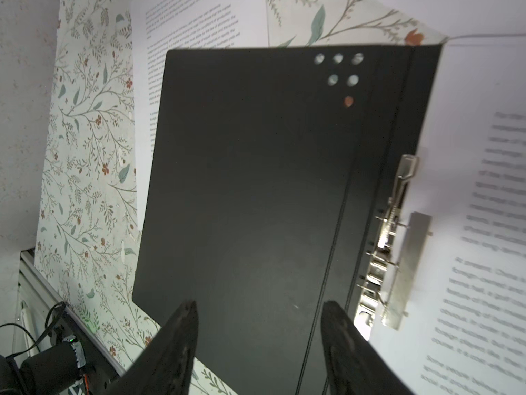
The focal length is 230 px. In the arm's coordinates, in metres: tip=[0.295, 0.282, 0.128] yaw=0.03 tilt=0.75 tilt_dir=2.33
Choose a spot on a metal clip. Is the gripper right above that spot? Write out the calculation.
Metal clip: pixel (388, 236)
Spot straight below the gripper: (327, 257)
Error right in the image ≈ 0.044 m
Error up in the image ≈ 0.019 m
Image right, in the arm's axes = (cos(yaw), sin(yaw)) = (cos(0.03), sin(0.03)) = (1.000, 0.030)
Image up, in the arm's axes = (-sin(yaw), cos(yaw)) = (-0.030, 1.000)
Move = error right × image right + error up × image up = 0.044 × (1.000, 0.030) + 0.019 × (-0.030, 1.000) = (0.043, 0.020) m
Target = tip + move = (0.295, 0.282) + (0.043, 0.020) = (0.338, 0.302) m
Length of the move = √(0.043² + 0.020²) = 0.047 m
Lined up (within 0.02 m)? 0.047 ≥ 0.02, so no
